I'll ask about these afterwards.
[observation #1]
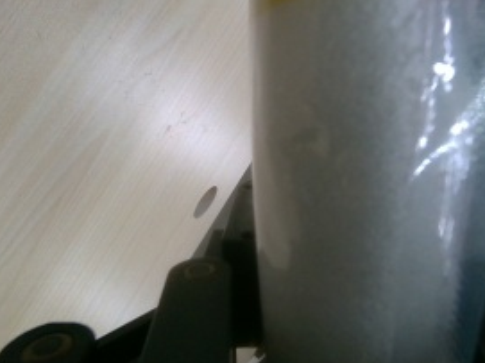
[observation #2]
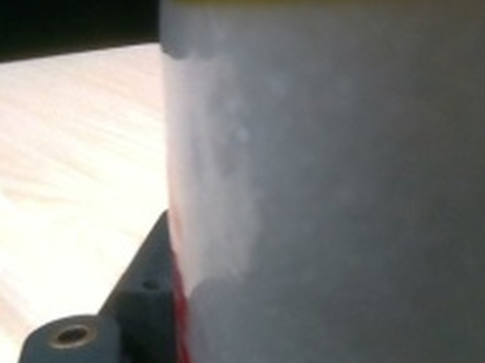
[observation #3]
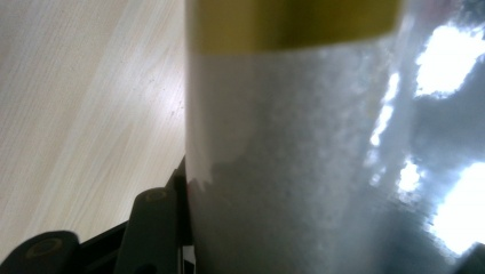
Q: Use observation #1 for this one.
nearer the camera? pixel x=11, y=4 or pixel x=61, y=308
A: Pixel x=11, y=4
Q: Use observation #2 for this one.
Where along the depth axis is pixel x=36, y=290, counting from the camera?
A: 27.2 centimeters
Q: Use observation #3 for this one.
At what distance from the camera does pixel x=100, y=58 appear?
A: 18.3 centimeters
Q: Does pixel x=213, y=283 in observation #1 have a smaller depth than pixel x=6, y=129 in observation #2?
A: Yes
